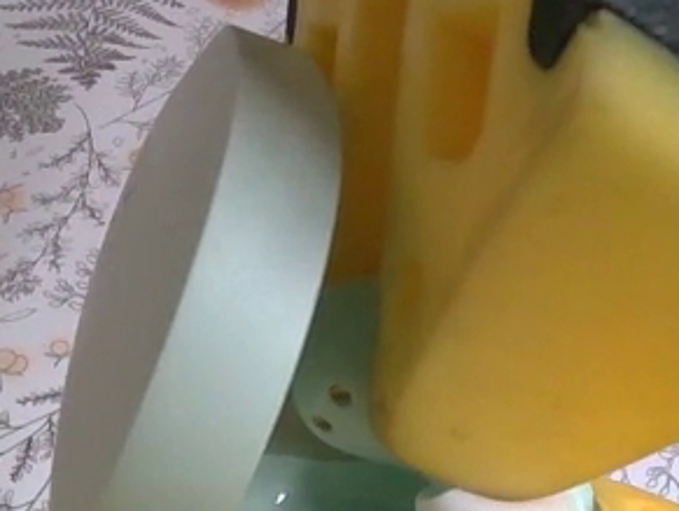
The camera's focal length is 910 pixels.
Input: What's the distance between the point at (45, 29) and the point at (334, 131)? Give it in cm. Number only.
Output: 47.9
Input: Depth reading at the point at (579, 411)? Give it in cm. Number only.
Output: 6.2
Input: Check which of the point at (66, 260) and the point at (334, 131) is farther from the camera.
Output: point at (66, 260)
Input: distance from camera to the point at (45, 29)? Give it in cm. Number only.
Output: 49.6
Input: Estimate how far the point at (626, 432) lies from the point at (470, 337) in the physical scene. Give it in cm. Number only.
Output: 1.5
